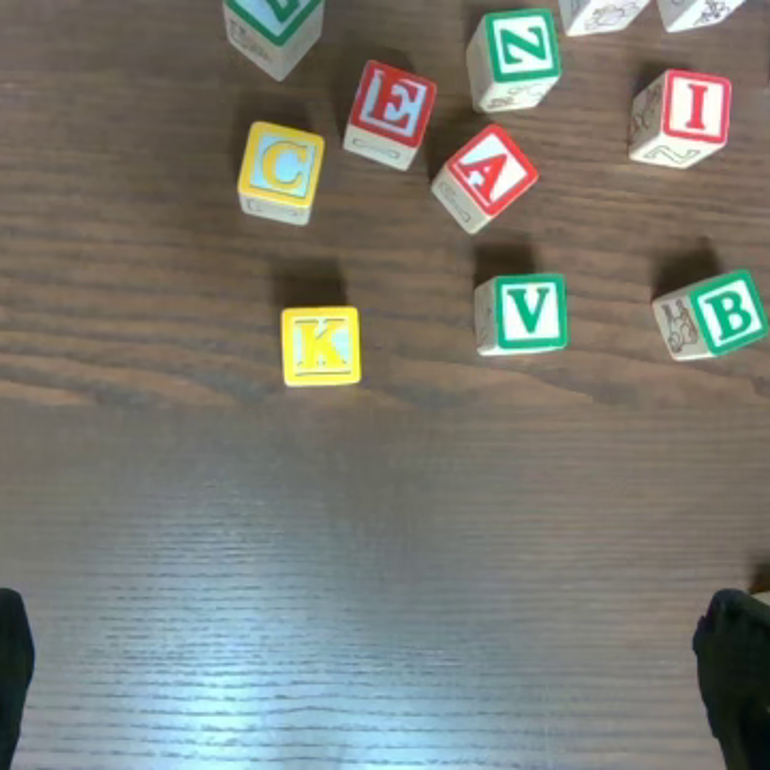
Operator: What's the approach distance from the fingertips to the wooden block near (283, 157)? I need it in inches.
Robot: 8.5 inches.
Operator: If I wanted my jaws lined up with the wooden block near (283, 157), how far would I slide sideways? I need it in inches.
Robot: Left by 1.2 inches.
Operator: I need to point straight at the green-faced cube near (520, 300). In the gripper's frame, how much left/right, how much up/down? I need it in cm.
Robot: Right by 6.6 centimeters, down by 2.1 centimeters.
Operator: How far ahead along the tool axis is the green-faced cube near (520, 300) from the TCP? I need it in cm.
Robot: 19.9 centimeters.
